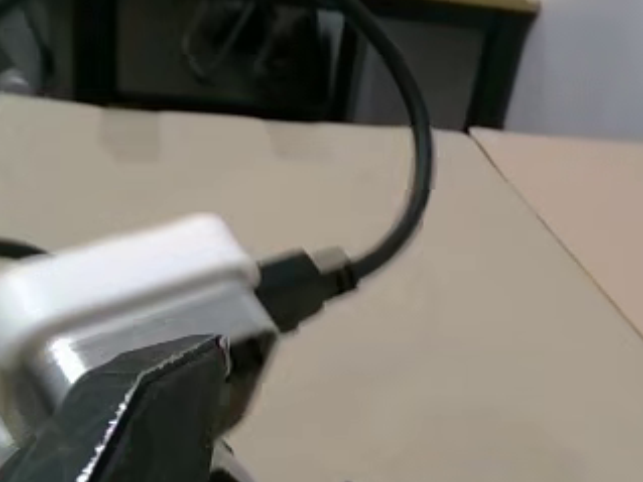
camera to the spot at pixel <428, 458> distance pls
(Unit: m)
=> 0.340 m
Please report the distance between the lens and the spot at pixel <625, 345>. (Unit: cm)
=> 44.7 cm
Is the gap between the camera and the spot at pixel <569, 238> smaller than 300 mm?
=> no
